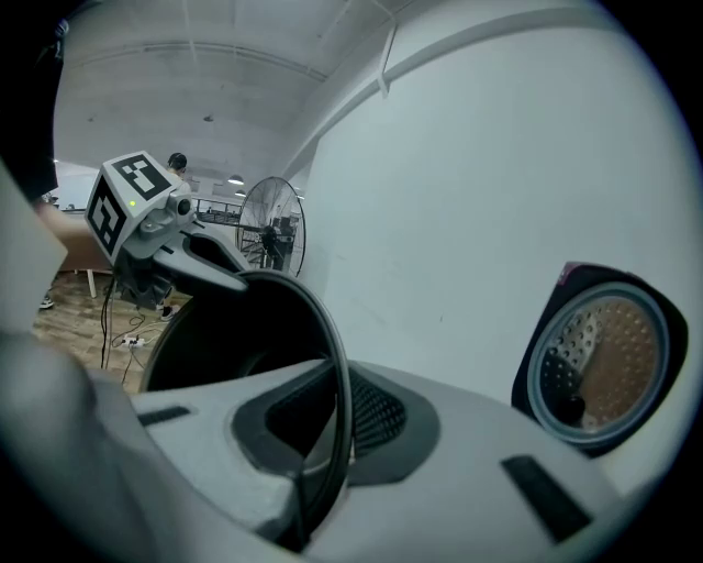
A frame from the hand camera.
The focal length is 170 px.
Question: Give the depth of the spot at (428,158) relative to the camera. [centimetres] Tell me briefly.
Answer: 43.3 centimetres from the camera.

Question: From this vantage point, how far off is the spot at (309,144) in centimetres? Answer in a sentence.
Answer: The spot at (309,144) sits about 154.0 centimetres away.

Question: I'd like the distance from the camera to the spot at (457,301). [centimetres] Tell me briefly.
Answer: Roughly 36.5 centimetres.

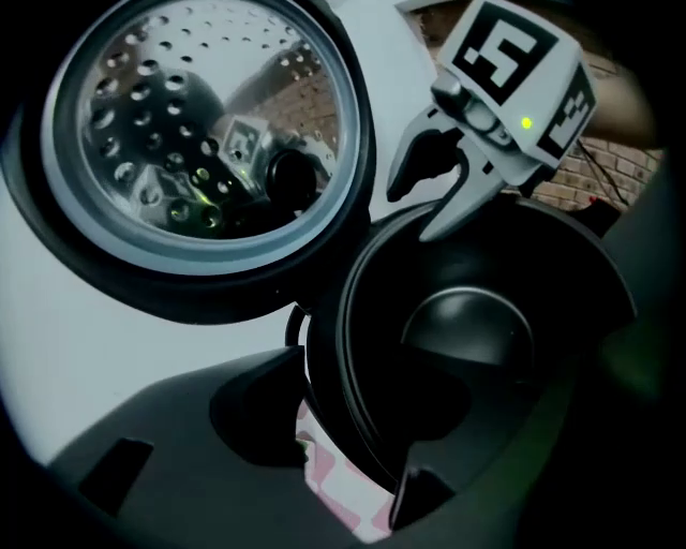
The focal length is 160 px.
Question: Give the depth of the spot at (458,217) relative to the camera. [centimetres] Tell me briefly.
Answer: 11.0 centimetres from the camera.

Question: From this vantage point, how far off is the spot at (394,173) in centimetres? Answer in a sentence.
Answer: The spot at (394,173) sits about 14.7 centimetres away.

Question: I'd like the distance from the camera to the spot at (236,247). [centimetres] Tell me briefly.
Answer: Roughly 8.6 centimetres.

